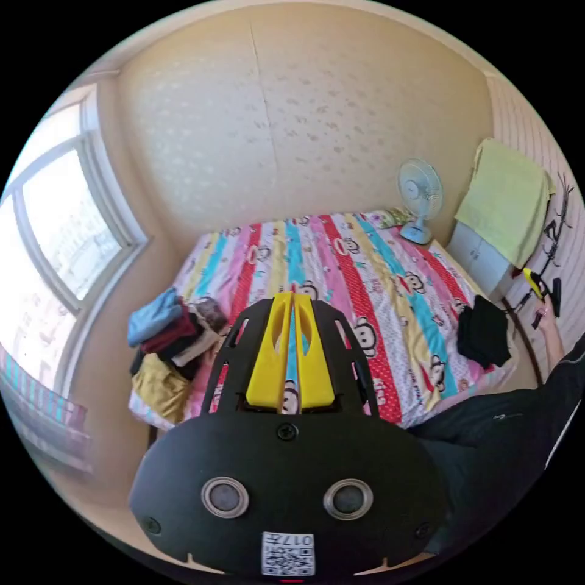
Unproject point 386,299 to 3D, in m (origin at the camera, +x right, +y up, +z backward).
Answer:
(0.610, -0.010, -1.040)

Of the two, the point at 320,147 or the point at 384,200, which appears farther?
the point at 384,200

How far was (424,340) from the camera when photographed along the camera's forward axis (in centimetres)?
82.1

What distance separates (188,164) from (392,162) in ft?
6.977

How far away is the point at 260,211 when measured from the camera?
5.763ft

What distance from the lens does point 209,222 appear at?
178.2 cm

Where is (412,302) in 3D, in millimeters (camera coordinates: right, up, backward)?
(797, -31, -994)

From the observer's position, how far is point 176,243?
6.333ft

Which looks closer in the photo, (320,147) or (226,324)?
(226,324)

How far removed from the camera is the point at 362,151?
1.261m

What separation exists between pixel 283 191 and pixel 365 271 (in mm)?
1183

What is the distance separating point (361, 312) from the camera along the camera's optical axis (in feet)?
3.282

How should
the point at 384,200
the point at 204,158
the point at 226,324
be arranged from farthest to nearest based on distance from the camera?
the point at 384,200 → the point at 204,158 → the point at 226,324

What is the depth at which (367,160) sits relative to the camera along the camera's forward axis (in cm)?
133.1

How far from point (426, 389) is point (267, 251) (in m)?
1.517

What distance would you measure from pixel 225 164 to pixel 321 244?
126.0 cm

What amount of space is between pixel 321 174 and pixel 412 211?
1.007 m

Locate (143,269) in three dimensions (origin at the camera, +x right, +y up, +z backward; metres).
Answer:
(-1.657, 0.311, -1.442)

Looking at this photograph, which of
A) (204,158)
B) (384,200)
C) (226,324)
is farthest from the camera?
(384,200)

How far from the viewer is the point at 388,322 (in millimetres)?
939

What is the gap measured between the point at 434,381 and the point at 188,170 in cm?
257.9

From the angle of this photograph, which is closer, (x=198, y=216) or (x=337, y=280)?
(x=337, y=280)

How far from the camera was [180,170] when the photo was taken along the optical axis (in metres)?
1.249
